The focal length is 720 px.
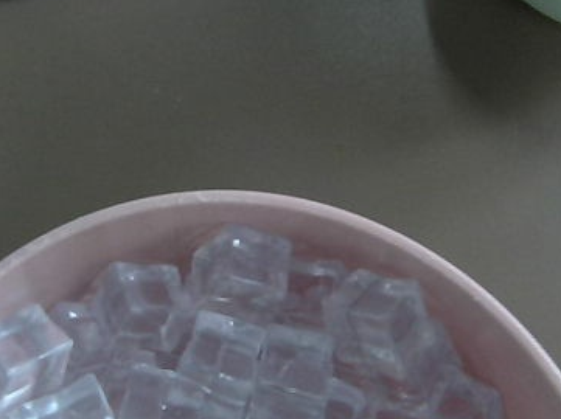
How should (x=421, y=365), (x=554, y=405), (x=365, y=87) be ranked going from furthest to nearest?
(x=365, y=87) → (x=421, y=365) → (x=554, y=405)

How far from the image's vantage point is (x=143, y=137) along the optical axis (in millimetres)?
296

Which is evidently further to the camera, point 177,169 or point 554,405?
point 177,169

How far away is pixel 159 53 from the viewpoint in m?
0.301

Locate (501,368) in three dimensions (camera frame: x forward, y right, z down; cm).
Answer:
(20.0, 6.1, 4.4)

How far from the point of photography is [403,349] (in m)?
0.204

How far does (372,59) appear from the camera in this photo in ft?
0.966

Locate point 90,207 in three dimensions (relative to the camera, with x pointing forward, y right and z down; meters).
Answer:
(0.293, -0.078, -0.001)

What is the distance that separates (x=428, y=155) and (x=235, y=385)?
0.125 m

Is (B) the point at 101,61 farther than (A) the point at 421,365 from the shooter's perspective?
Yes

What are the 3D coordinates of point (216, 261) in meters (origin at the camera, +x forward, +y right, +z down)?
(0.214, -0.019, 0.015)

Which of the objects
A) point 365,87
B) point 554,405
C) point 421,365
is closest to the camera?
point 554,405

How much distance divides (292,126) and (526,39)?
0.101 metres

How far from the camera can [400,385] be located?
211mm

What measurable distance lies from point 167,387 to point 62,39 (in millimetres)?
163

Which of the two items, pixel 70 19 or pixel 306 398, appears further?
pixel 70 19

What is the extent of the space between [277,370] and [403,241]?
0.199 feet

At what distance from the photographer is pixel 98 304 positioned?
221 millimetres

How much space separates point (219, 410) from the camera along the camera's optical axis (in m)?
0.218

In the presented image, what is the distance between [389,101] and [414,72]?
0.052 ft

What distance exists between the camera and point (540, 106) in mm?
288

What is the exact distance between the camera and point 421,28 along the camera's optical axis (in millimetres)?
295

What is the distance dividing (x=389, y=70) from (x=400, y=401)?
0.455 feet
